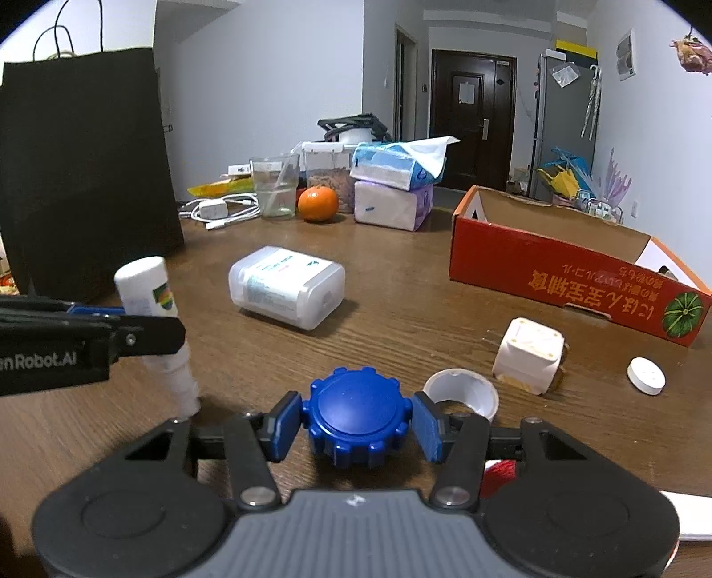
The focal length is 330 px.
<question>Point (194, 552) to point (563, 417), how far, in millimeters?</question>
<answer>It comes to 222 mm.</answer>
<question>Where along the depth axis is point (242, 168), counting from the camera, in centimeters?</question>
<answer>It's roughly 60.8 cm from the lens.</answer>
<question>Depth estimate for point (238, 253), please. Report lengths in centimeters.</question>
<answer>Close to 40.6 cm.</answer>
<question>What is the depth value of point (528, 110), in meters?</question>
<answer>Estimated at 3.277 m.</answer>
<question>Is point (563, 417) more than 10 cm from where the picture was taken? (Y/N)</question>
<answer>Y</answer>
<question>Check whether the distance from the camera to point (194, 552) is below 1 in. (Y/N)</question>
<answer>N</answer>
